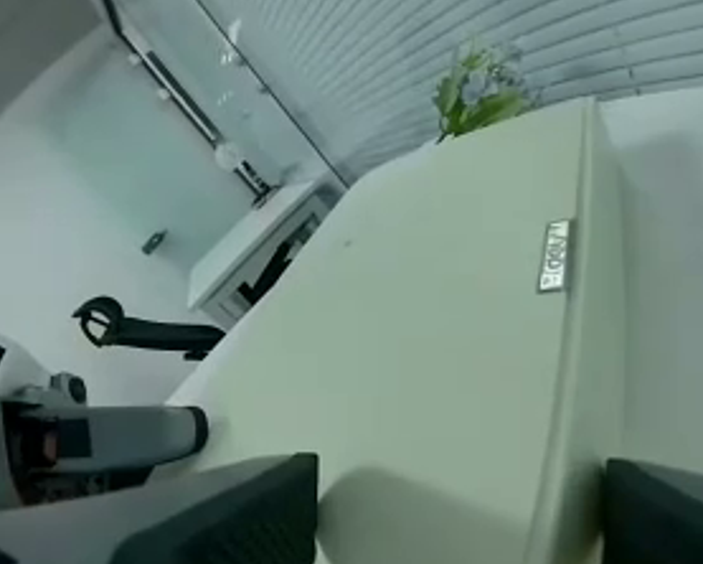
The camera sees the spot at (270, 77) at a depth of 3.1 feet.
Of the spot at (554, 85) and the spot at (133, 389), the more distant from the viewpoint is the spot at (133, 389).
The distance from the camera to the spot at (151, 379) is 9.1 feet.
